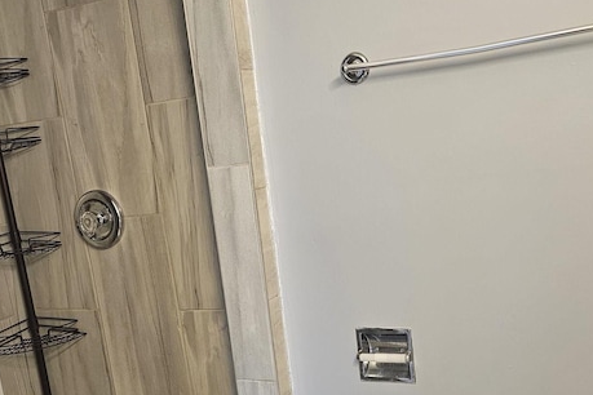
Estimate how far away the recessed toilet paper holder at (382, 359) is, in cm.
192.3
